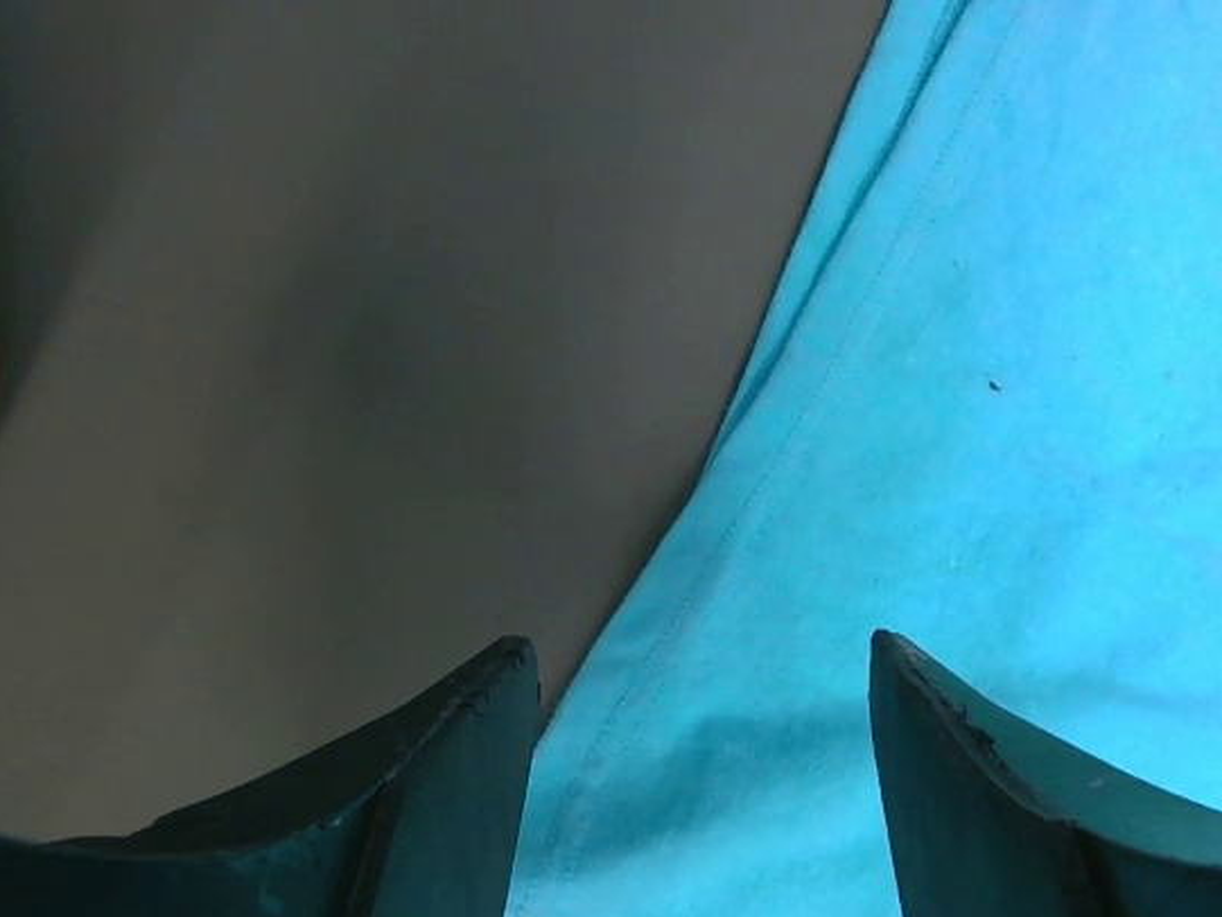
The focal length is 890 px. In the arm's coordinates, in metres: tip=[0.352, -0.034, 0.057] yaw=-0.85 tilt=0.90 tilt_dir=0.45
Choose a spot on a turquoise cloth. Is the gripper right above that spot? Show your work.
Turquoise cloth: pixel (1067, 428)
Going straight down, the gripper lands at: (670, 643)
Gap right in the image ≈ 0.084 m
Gap up in the image ≈ 0.043 m
Image right, in the arm's axes = (cos(yaw), sin(yaw)) = (cos(-0.85), sin(-0.85)) = (0.660, -0.751)
Image up, in the arm's axes = (-sin(yaw), cos(yaw)) = (0.751, 0.660)
Move = gap right × image right + gap up × image up = 0.084 × (0.660, -0.751) + 0.043 × (0.751, 0.660) = (0.088, -0.035) m
Target = tip + move = (0.352, -0.034) + (0.088, -0.035) = (0.440, -0.069) m
Distance to move = √(0.088² + (-0.035)²) = 0.095 m
Lined up (within 0.02 m)? 0.095 ≥ 0.02, so no
